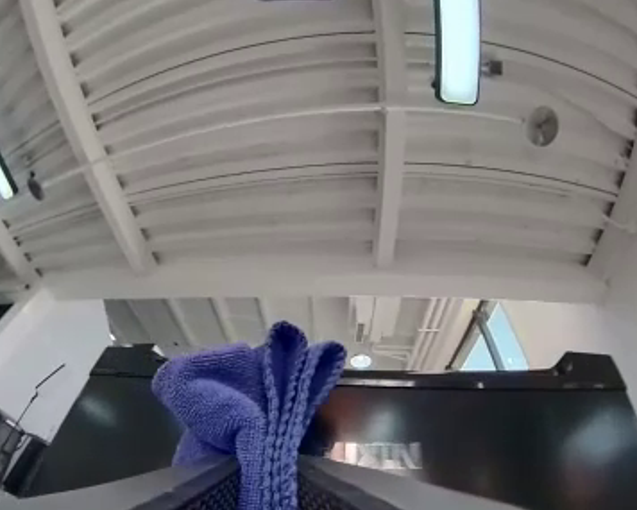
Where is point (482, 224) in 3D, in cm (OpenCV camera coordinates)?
(117.1, -25.6, 189.9)

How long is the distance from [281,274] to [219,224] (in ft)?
2.01

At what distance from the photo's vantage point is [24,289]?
204.1 centimetres

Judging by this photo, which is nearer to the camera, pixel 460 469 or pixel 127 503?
pixel 127 503

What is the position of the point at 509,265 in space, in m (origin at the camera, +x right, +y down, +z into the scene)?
(1.430, 0.017, 1.907)

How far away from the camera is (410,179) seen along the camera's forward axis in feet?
5.81

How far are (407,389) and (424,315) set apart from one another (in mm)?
5520

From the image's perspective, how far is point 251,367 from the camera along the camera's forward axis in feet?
0.32

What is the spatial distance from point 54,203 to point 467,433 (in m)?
3.00

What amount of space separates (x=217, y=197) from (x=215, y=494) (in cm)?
197.9

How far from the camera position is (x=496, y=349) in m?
3.75

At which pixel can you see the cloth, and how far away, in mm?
(258, 467), 69 mm

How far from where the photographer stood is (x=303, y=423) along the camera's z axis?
0.278 ft

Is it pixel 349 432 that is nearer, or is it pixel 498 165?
pixel 349 432

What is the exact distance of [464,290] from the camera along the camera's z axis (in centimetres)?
184.9

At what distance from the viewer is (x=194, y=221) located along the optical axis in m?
1.95

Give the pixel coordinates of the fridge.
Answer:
(528, 453)

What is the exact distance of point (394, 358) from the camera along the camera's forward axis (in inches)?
229.61

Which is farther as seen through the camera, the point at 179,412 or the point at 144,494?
the point at 179,412
